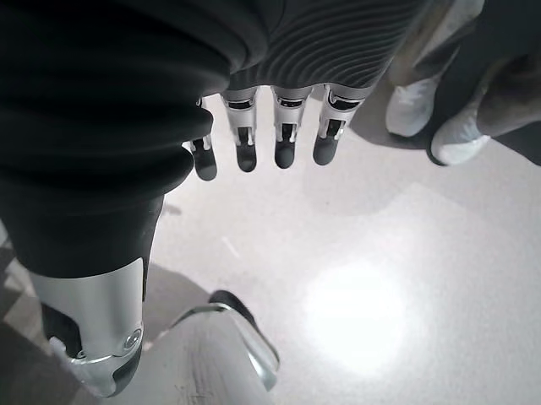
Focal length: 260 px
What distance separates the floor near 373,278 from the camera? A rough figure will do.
The distance from the camera to the floor near 373,278 is 0.57 m.

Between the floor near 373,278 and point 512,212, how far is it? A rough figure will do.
The floor near 373,278 lies at a distance from point 512,212 of about 0.38 m.

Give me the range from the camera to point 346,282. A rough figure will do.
Along the camera's viewing axis, point 346,282 is 0.56 m out.

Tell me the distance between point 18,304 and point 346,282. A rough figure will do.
The direct distance between point 18,304 and point 346,282 works out to 0.71 m.

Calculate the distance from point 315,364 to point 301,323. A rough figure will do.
In the real scene, point 315,364 and point 301,323 are separated by 0.08 m, point to point.

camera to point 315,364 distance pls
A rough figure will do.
Point 315,364 appears at a camera distance of 0.53 m.

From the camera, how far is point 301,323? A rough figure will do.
The z-distance from the camera to point 301,323 is 0.55 m.

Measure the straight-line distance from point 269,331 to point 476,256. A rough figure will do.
The straight-line distance between point 269,331 and point 476,256 is 0.49 m.

